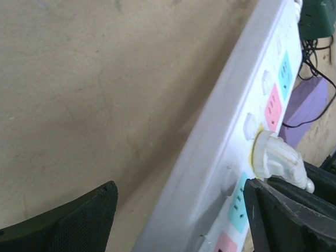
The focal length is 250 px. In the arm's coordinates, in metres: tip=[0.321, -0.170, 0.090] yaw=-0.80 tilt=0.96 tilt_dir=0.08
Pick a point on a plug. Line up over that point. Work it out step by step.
Plug: at (276, 160)
Spot straight below the gripper: (184, 182)
Offset right in the picture: about 0.064 m
Offset up in the picture: about 0.007 m
Picture right, in the arm's axes = (cos(yaw), sin(yaw)) = (cos(-0.80), sin(-0.80)) = (0.697, -0.717)
Picture up, in the arm's axes = (-sin(yaw), cos(yaw)) = (0.717, 0.697)
Move = offset right * picture right + offset up * picture up = 0.064 * (0.697, -0.717) + 0.007 * (0.717, 0.697) = (0.050, -0.041) m
Target = tip + move = (0.321, -0.170) + (0.050, -0.041) = (0.371, -0.211) m
Distance to move = sqrt(0.050^2 + (-0.041)^2) = 0.065 m
Lined up before the move (within 0.02 m)? 0.065 >= 0.02, so no
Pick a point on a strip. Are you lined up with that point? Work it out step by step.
Strip: at (227, 151)
Spot straight below the gripper: (184, 182)
Offset right in the picture: about 0.017 m
Offset up in the picture: about 0.019 m
Picture right, in the arm's axes = (cos(yaw), sin(yaw)) = (cos(-0.80), sin(-0.80)) = (0.697, -0.717)
Picture up, in the arm's axes = (-sin(yaw), cos(yaw)) = (0.717, 0.697)
Move = offset right * picture right + offset up * picture up = 0.017 * (0.697, -0.717) + 0.019 * (0.717, 0.697) = (0.025, 0.001) m
Target = tip + move = (0.321, -0.170) + (0.025, 0.001) = (0.346, -0.169) m
Distance to move = sqrt(0.025^2 + 0.001^2) = 0.025 m
Lined up (within 0.02 m)? 0.025 >= 0.02, so no
